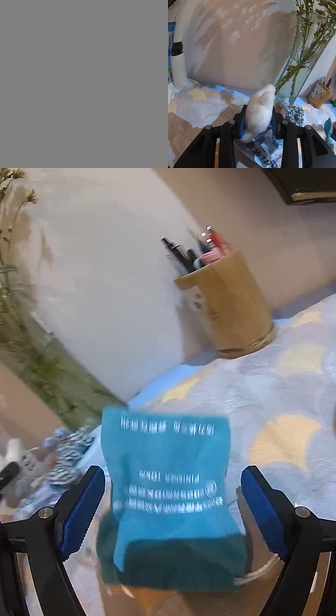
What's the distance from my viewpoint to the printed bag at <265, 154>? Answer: 0.076 metres.
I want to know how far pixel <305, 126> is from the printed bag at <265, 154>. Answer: 0.068 metres.
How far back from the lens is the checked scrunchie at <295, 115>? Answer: 0.152 metres.
